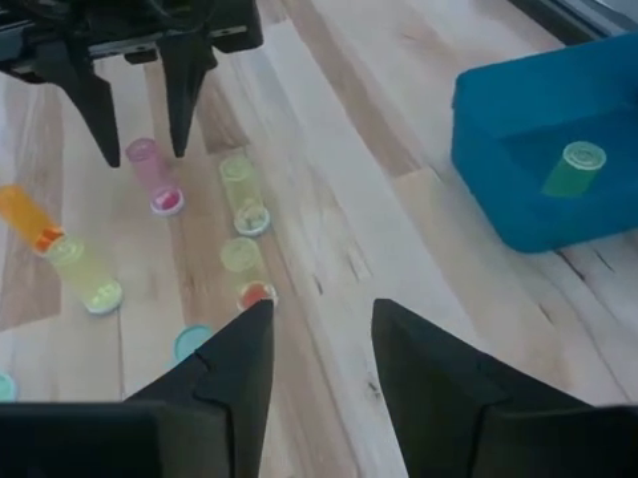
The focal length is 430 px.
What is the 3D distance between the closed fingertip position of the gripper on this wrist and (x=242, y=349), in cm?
3.7

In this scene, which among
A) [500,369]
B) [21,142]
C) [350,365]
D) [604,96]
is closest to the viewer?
[500,369]

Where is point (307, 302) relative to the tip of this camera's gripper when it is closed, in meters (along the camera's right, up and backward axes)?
(-0.009, -0.023, -0.180)

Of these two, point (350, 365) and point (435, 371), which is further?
point (350, 365)

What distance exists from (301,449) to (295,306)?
88 millimetres

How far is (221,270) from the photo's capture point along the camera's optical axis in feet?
1.005

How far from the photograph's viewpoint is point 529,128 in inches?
14.37

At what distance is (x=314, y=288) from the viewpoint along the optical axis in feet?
0.969

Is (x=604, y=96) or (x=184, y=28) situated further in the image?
(x=604, y=96)

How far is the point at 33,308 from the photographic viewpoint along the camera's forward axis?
0.294 metres

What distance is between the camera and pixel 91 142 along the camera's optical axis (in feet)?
1.286

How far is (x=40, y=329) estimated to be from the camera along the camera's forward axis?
0.934ft

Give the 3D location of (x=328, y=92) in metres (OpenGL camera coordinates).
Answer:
(0.009, 0.139, -0.411)

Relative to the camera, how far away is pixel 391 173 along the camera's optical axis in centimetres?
35.1

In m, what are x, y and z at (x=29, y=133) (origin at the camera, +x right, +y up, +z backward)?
(-0.288, 0.105, -0.405)

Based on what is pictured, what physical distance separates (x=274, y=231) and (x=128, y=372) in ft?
0.457

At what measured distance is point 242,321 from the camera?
8.9 cm

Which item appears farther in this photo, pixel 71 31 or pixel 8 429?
pixel 71 31

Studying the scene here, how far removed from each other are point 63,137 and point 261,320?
40.5 centimetres

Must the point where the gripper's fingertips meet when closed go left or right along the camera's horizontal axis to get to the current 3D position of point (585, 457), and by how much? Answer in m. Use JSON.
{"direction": "right", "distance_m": 0.024}

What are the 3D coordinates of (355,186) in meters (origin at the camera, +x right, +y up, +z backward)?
(0.028, 0.041, -0.344)

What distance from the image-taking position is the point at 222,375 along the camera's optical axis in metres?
0.065

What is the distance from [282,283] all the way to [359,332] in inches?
2.45

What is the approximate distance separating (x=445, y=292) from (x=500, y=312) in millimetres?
34

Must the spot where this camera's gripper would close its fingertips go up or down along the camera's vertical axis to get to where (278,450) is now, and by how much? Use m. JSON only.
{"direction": "down", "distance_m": 0.099}

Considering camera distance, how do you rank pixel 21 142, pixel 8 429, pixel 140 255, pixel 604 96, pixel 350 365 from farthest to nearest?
pixel 21 142
pixel 604 96
pixel 140 255
pixel 350 365
pixel 8 429

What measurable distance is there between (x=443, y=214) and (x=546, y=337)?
10.6cm
